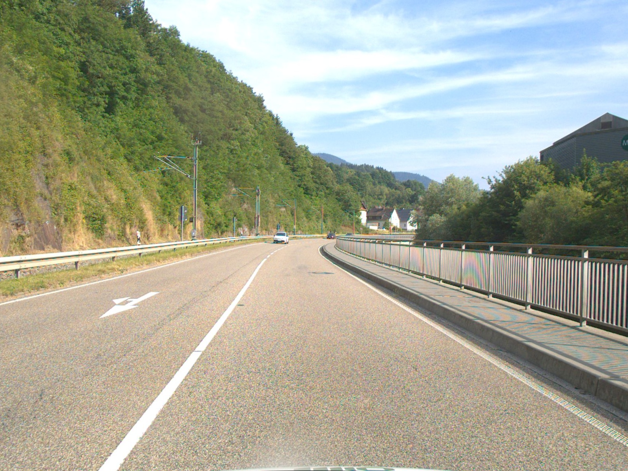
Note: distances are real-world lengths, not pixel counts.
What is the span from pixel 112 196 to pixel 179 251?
2517cm

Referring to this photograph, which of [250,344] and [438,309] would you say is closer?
[250,344]

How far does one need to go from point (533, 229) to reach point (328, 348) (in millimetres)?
66659

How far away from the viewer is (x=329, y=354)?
314 inches

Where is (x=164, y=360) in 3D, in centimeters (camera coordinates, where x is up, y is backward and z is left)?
(-140, -743, 176)

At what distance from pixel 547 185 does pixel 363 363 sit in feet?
216

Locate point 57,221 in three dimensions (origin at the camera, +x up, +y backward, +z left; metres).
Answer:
(0.88, -40.58, 16.43)

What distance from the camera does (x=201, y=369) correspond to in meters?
6.99

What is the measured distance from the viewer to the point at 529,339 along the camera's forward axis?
332 inches

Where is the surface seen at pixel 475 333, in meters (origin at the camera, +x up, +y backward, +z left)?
(-1.49, -10.06, -2.56)

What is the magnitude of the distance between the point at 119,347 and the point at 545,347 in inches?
212

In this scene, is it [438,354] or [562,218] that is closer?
[438,354]

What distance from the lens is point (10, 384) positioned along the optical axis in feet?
20.2

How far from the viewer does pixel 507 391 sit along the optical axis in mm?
6264

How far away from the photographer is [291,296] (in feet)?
50.8

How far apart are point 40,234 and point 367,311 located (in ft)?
101

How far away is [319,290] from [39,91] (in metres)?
33.1

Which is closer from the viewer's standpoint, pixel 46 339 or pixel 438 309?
pixel 46 339

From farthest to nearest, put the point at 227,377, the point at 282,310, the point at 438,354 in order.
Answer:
the point at 282,310
the point at 438,354
the point at 227,377

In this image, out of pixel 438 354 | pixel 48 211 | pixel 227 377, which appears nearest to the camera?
pixel 227 377

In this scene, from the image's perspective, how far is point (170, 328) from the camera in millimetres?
9878

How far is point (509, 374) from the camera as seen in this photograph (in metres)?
7.08

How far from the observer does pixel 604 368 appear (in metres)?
6.56
